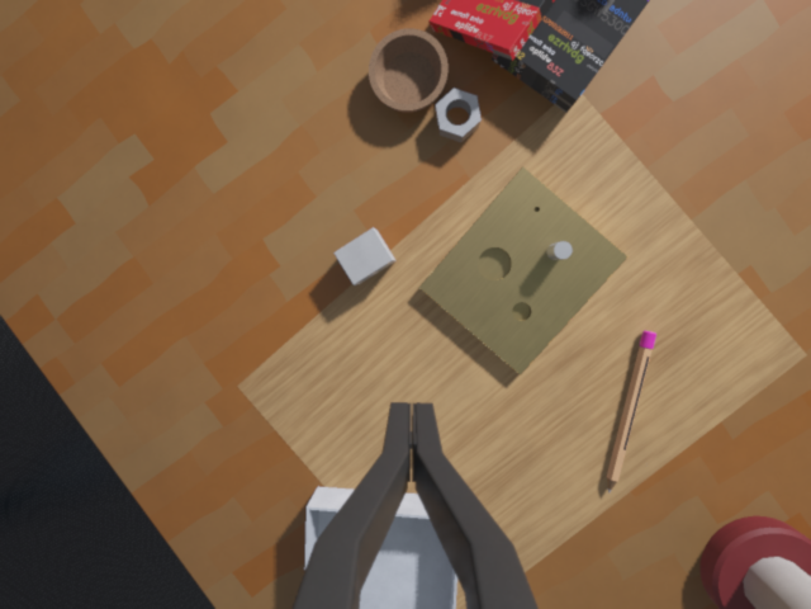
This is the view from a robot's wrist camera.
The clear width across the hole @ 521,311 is 0.6 inches.
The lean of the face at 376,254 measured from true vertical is 90 deg.
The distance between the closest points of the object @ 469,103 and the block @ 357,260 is 3.6 inches.
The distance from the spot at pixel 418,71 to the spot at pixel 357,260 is 6.3 inches.
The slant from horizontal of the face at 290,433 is 0 deg.
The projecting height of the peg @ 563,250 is 0.9 inches.
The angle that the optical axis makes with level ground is 85 deg.
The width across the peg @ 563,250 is 0.5 inches.
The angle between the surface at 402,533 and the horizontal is 0 deg.
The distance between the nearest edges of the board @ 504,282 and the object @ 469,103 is 1.9 inches.
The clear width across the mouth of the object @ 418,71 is 2.0 inches.
